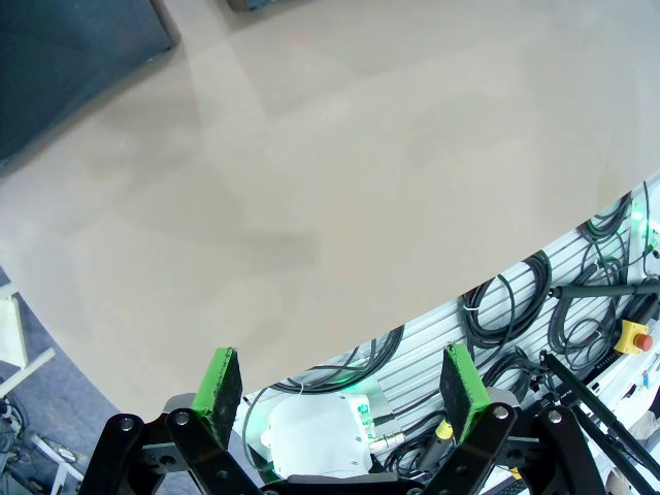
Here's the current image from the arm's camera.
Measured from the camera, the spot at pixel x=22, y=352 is 38.6 in away.
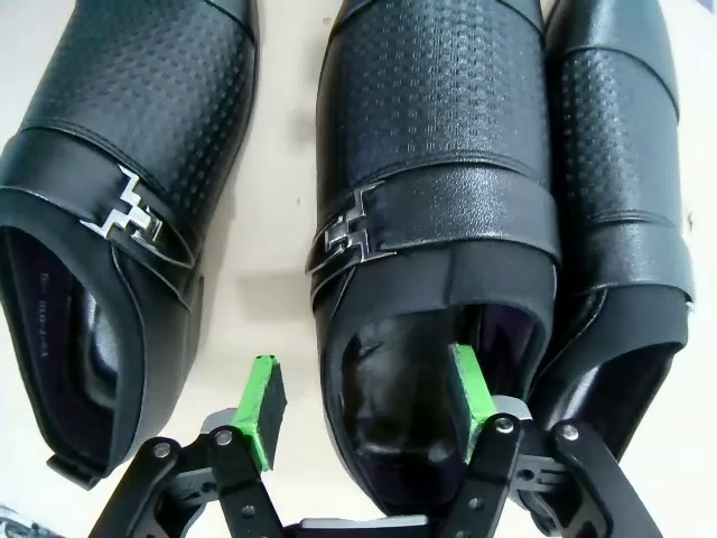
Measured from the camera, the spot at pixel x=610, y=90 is 4.8 in away.
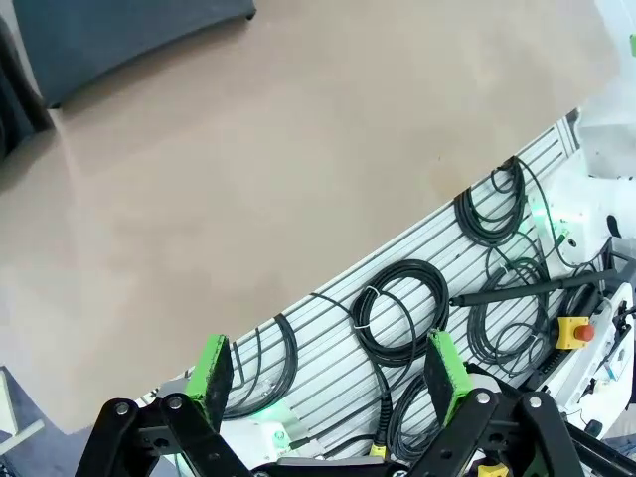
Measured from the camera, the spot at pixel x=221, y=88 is 13.3 in away.
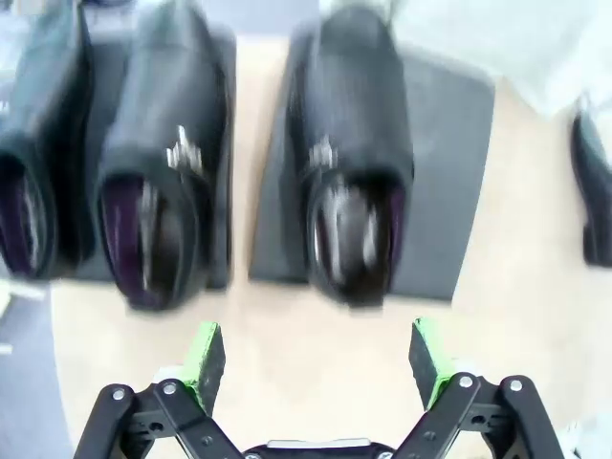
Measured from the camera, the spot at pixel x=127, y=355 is 14.0 in away.
